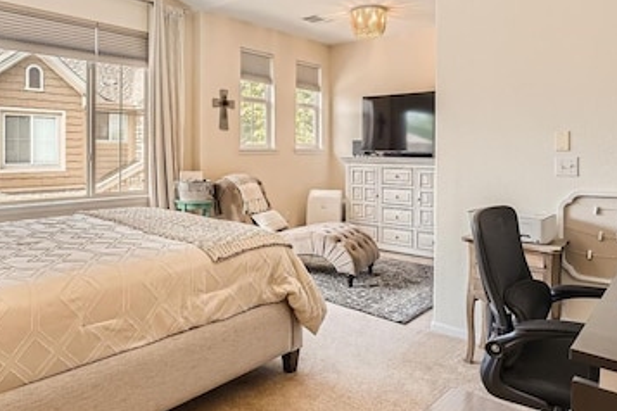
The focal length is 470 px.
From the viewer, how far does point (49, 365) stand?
1706 millimetres

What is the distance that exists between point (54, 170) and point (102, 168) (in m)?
0.43

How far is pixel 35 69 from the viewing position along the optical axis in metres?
3.96

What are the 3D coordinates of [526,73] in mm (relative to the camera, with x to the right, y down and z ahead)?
(1325, -816, 2854)

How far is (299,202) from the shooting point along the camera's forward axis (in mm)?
6273

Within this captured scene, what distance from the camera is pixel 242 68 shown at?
17.9 ft

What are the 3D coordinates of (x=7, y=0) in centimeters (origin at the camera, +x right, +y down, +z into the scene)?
(-244, -166, 358)

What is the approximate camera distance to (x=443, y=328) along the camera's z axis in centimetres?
332

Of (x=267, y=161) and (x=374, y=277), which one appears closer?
(x=374, y=277)

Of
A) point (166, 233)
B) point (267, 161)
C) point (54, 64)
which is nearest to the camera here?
point (166, 233)

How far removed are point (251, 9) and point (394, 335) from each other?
11.6ft

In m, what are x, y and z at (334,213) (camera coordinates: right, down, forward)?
(0.31, 0.07, 5.98)

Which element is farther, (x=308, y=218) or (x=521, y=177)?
(x=308, y=218)

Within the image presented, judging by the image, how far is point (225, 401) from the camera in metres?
2.45

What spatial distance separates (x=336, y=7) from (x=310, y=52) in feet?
5.05

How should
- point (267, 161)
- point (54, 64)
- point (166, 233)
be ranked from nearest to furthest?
point (166, 233) < point (54, 64) < point (267, 161)

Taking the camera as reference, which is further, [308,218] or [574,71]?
[308,218]

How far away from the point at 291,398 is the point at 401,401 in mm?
544

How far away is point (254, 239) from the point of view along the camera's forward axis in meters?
2.50

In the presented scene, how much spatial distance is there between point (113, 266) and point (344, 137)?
16.3 ft

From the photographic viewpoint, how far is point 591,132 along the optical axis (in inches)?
106

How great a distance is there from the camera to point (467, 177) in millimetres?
3150

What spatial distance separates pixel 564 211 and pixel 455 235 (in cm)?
67
